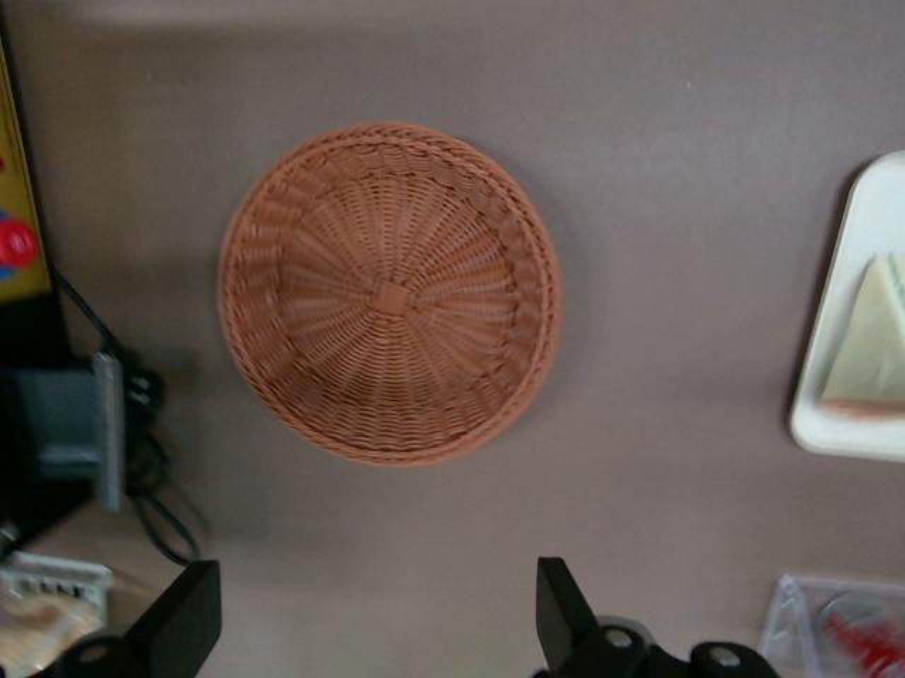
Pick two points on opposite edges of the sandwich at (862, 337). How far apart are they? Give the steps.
Actual size ~ 12.5 cm
Edge pixels: (862, 277), (862, 414)
Size in pixels = 414 - 277 = 137 px
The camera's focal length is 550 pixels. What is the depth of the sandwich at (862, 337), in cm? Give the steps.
Distance from the camera = focal length * actual size / size in pixels = 550 * 12.5 / 137 = 50.2 cm
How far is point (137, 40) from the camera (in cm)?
47.1
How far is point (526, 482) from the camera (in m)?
0.558
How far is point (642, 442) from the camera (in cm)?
53.6
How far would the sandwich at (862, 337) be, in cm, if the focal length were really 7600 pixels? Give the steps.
Distance from the camera = focal length * actual size / size in pixels = 7600 * 12.5 / 137 = 693.4 cm
